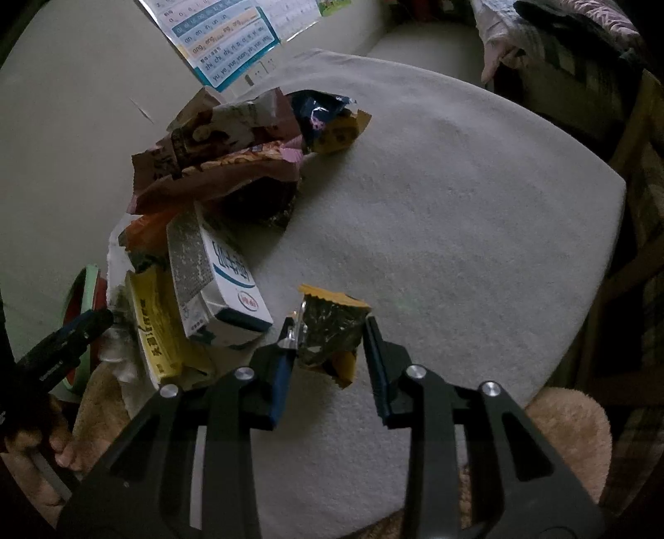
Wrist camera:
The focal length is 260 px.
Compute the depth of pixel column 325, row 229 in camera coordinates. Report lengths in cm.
18.7 centimeters

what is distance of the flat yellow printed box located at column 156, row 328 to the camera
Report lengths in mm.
166 millimeters

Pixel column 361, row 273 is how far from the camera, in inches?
6.4 inches

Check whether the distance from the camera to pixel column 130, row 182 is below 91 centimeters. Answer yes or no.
yes

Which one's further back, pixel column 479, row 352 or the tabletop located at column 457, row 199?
the tabletop located at column 457, row 199

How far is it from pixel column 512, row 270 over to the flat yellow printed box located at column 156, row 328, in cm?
26.0 centimeters

